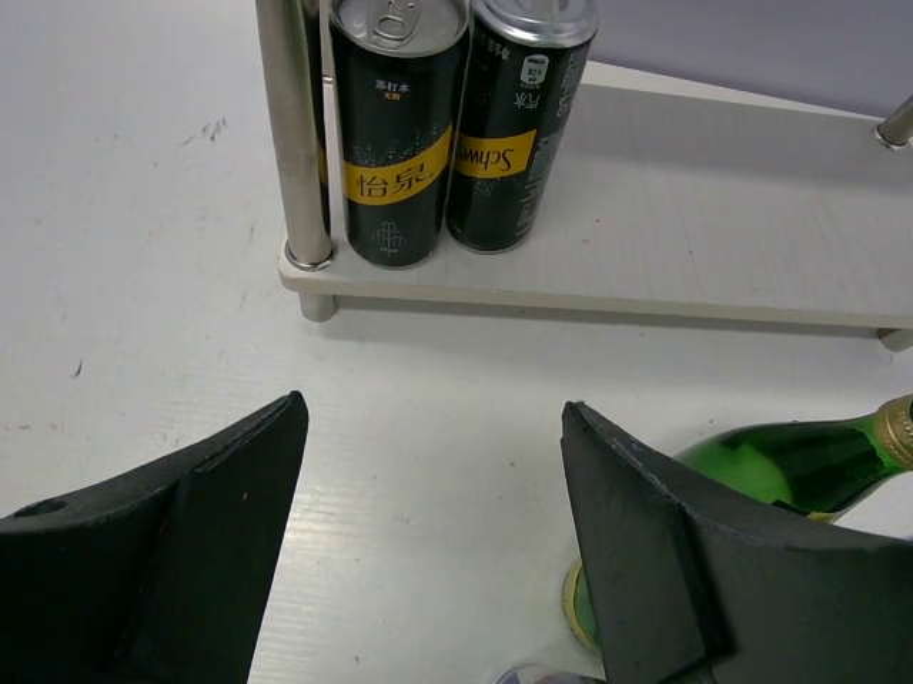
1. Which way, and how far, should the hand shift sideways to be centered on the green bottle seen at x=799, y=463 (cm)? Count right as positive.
15.5
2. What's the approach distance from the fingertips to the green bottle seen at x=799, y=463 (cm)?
3.4
